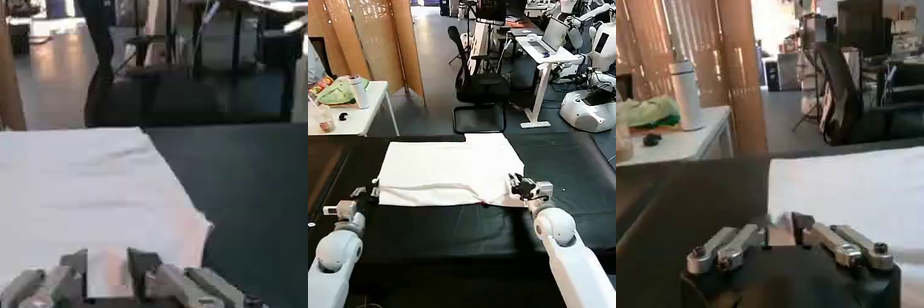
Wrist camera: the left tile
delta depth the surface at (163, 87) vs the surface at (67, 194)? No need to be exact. by 1.2 m
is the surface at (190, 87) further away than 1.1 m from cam Yes
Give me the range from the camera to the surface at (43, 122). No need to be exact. The camera is 2.9 m from the surface at (43, 122).
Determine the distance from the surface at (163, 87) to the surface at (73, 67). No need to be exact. Just about 2.9 m.
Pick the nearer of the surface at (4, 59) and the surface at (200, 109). The surface at (200, 109), by the look of it.
